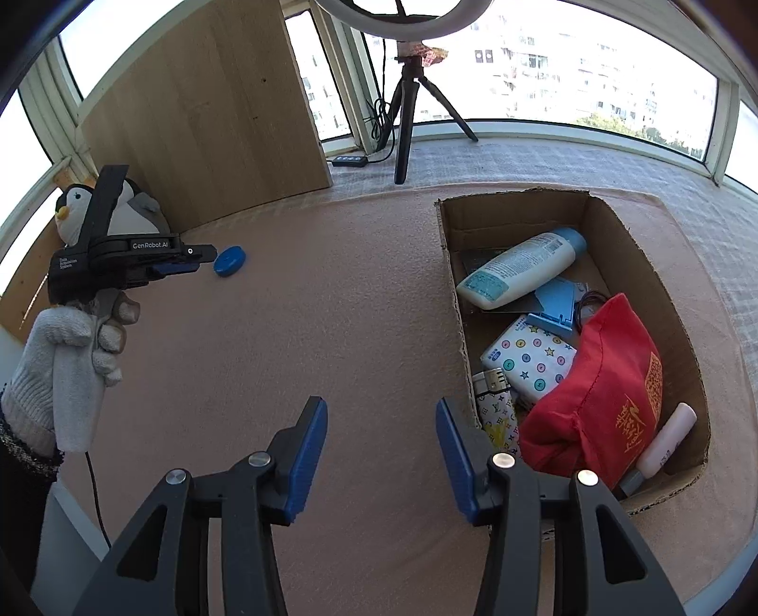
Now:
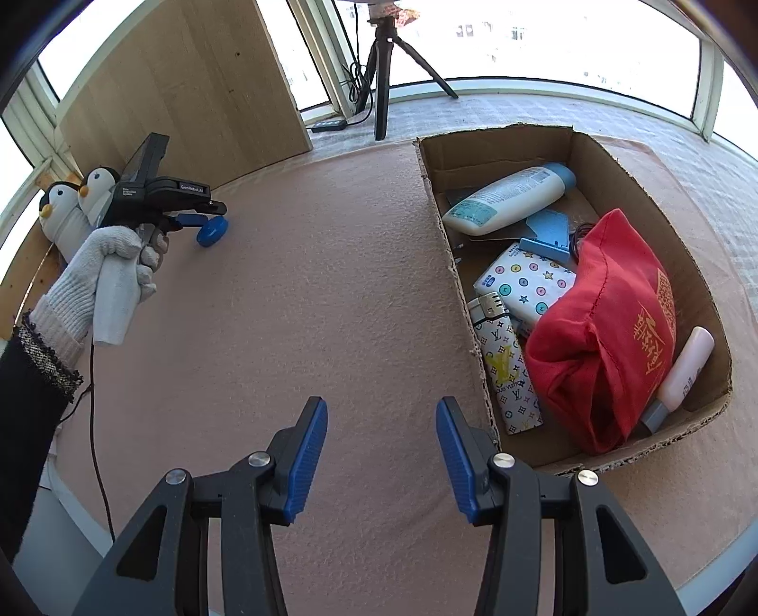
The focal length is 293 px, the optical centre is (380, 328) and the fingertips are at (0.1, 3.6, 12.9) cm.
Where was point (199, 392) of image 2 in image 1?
[213, 427]
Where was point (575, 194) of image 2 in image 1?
[585, 259]
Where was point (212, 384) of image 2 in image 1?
[225, 421]
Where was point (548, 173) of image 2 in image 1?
[561, 241]
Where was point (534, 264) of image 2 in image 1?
[538, 340]
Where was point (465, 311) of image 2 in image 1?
[470, 383]
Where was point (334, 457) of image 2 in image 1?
[339, 504]
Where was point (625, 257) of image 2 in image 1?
[621, 344]
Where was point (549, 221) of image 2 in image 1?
[557, 290]
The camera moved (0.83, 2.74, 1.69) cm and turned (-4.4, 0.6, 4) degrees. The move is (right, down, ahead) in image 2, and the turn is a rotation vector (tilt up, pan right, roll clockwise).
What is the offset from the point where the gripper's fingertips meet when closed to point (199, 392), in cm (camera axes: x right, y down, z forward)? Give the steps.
Same point in image 1: (213, 427)
Lens distortion: too large to triangulate
Estimated depth: about 22.9 cm
Right of the camera: about -16.7 cm
Down from the camera: about 5.9 cm
From the fingertips = (right, down, depth) - fingertips = (-16.7, 5.9, 22.9) - (0.1, 3.6, 12.9) = (-16.8, 2.3, 10.0) cm
Between the fingers? no
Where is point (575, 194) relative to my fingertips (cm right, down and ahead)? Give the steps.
Same point in image 1: (585, 259)
Lens distortion: too large to triangulate
Estimated depth: about 21.5 cm
Right of the camera: about 19.0 cm
Down from the camera: about -13.0 cm
From the fingertips = (right, down, depth) - fingertips = (19.0, -13.0, 21.5) - (0.1, 3.6, 12.9) = (18.9, -16.6, 8.6) cm
Between the fingers? no
